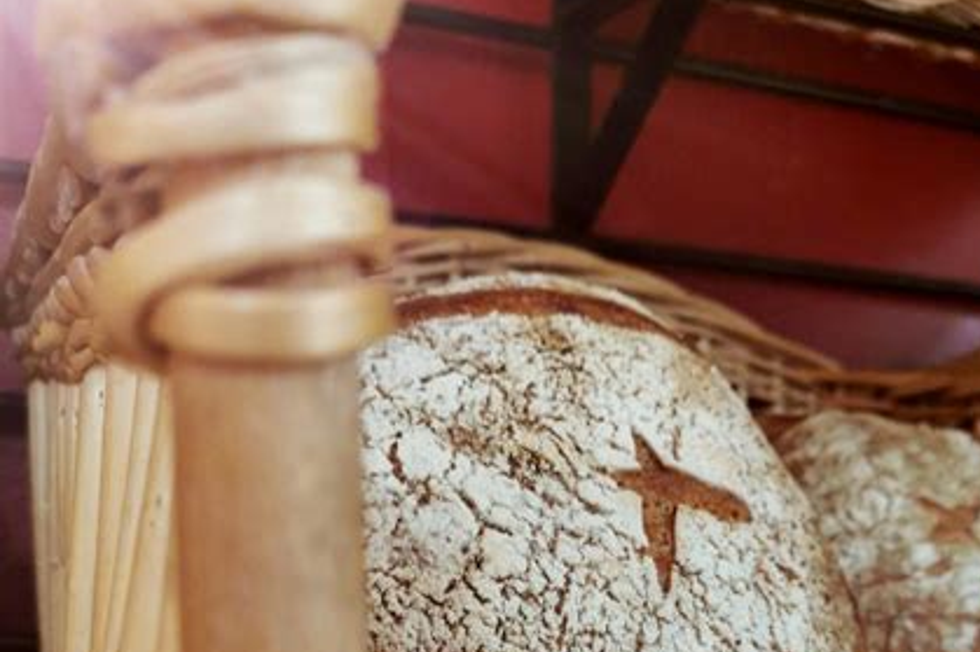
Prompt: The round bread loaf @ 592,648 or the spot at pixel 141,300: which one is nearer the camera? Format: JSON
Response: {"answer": "spot at pixel 141,300"}

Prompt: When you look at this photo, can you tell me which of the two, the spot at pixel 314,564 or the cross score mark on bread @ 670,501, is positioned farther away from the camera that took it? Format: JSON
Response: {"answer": "cross score mark on bread @ 670,501"}

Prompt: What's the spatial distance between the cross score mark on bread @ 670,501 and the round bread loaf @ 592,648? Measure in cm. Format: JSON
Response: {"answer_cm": 6.6}

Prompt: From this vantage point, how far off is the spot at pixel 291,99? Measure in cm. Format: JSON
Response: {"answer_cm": 43.6}

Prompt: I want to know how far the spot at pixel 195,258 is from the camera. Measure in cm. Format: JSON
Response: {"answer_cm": 43.8}

